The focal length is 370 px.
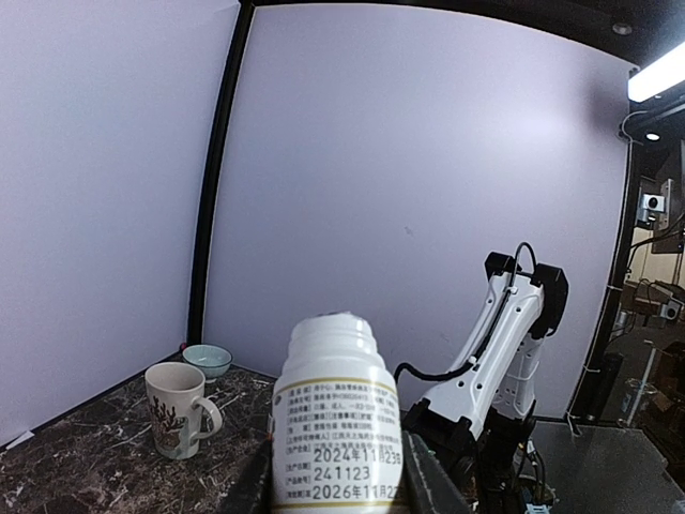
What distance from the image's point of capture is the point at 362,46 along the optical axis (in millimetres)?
774

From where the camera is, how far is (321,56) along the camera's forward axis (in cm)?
80.0

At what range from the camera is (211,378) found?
74.2 centimetres

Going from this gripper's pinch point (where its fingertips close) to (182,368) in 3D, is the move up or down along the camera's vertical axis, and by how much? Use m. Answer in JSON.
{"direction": "down", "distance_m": 0.120}

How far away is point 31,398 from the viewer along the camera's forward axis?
0.440 meters

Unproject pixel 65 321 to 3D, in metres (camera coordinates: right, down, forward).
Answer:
(-0.472, 0.112, 0.522)

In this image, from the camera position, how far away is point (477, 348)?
345 mm

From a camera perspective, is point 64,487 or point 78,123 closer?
point 64,487

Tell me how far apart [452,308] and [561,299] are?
0.418 meters

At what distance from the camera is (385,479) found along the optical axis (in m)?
0.070

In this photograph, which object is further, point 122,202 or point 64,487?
point 122,202

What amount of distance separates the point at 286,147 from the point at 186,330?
550mm

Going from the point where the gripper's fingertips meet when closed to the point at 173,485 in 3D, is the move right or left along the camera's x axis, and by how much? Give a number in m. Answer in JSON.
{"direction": "left", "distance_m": 0.233}

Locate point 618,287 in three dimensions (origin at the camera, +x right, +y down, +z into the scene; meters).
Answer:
(0.662, 0.068, 0.676)

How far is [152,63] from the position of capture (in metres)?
0.601

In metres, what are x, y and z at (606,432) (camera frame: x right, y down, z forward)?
(0.690, 0.440, 0.678)

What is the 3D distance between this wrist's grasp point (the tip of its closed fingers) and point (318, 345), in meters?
0.032

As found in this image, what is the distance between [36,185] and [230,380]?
1.859ft

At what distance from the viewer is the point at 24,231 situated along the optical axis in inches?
16.42

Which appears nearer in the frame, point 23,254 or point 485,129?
point 23,254

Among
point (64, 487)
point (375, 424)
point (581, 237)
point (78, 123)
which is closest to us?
point (375, 424)

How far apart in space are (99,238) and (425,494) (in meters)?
0.691

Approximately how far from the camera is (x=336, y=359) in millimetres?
89

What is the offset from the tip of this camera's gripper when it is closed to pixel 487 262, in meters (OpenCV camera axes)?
(0.178, -0.049, 0.314)

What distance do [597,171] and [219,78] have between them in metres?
0.951

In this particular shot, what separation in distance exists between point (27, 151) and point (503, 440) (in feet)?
2.980

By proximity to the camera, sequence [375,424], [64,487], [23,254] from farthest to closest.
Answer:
[23,254] > [64,487] > [375,424]
